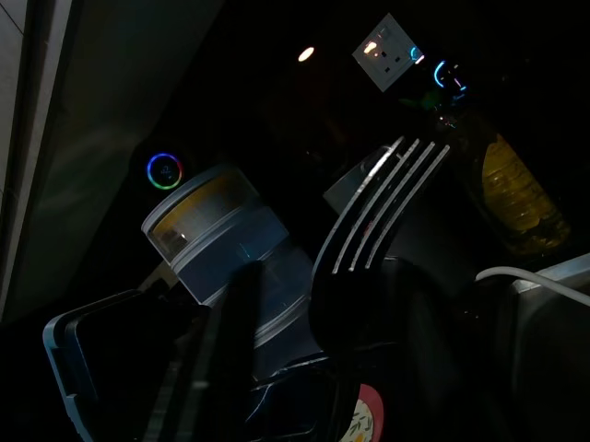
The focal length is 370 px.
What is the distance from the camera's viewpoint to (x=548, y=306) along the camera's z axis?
1.412 ft

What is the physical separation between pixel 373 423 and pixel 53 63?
1.849 ft

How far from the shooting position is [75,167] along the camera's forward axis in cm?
69.3

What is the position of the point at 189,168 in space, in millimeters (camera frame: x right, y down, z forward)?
(-203, -82, 700)

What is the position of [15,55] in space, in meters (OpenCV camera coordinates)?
(-0.361, -0.200, 0.471)

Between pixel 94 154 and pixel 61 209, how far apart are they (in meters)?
0.175

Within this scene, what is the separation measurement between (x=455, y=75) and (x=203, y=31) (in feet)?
1.383

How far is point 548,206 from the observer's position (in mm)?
464

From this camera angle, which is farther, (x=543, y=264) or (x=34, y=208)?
(x=34, y=208)

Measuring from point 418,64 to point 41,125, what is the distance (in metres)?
0.562

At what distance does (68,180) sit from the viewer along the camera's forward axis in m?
0.713

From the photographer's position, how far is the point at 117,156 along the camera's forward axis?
771 mm

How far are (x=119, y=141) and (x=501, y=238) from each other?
2.300 ft

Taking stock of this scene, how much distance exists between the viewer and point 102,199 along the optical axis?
88.4cm

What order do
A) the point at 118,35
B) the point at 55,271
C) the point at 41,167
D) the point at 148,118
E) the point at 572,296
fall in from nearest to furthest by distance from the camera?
the point at 572,296 → the point at 118,35 → the point at 41,167 → the point at 148,118 → the point at 55,271

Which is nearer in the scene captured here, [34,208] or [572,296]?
[572,296]

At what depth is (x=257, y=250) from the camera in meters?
0.687

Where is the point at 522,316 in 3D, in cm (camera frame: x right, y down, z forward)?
(27.0, 12.5, 43.6)

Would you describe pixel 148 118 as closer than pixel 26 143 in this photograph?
No

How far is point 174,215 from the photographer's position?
0.656 meters

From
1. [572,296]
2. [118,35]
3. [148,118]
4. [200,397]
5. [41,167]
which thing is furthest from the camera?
[148,118]

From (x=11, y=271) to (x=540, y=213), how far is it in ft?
3.458

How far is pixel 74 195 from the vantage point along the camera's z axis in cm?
77.9
